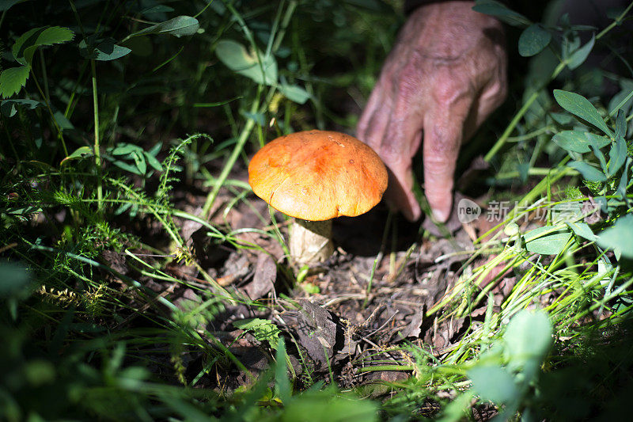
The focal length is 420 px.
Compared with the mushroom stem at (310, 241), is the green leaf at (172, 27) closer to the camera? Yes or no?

yes

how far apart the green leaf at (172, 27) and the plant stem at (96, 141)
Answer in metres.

~0.094m

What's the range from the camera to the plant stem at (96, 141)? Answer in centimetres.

~29.4cm

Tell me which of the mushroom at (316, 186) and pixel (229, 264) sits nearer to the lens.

the mushroom at (316, 186)

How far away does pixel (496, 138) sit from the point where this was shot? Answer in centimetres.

~41.2cm

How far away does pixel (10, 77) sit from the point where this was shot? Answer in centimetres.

~24.4cm

